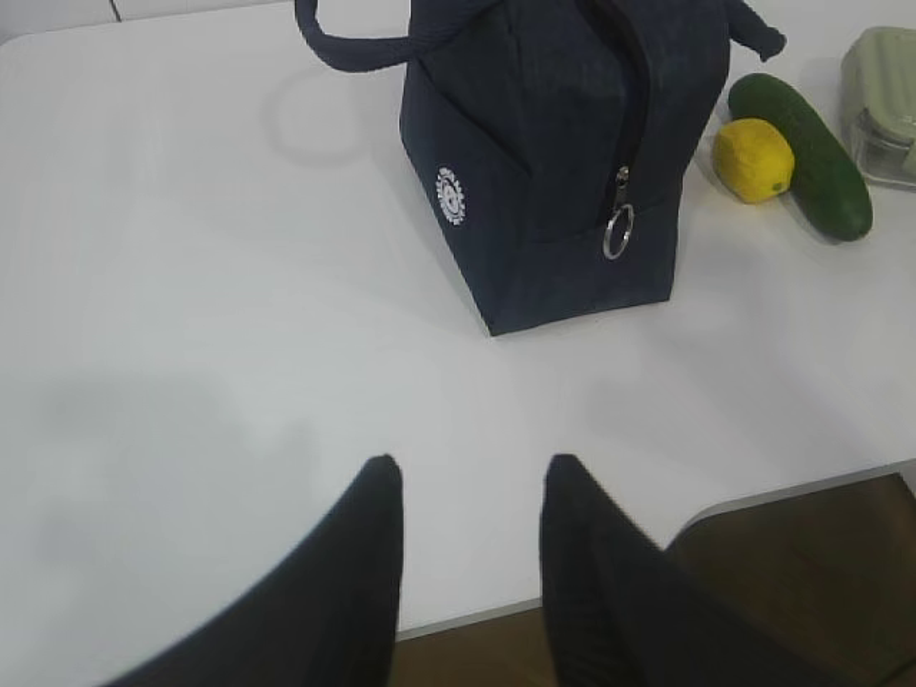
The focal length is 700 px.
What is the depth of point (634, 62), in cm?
31.4
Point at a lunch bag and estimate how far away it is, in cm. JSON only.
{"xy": [554, 115], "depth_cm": 31.5}
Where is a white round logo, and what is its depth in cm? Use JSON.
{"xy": [450, 192], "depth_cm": 40.6}
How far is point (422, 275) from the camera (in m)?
0.451
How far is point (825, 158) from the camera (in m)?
0.473
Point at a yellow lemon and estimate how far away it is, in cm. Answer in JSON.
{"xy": [752, 156], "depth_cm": 47.3}
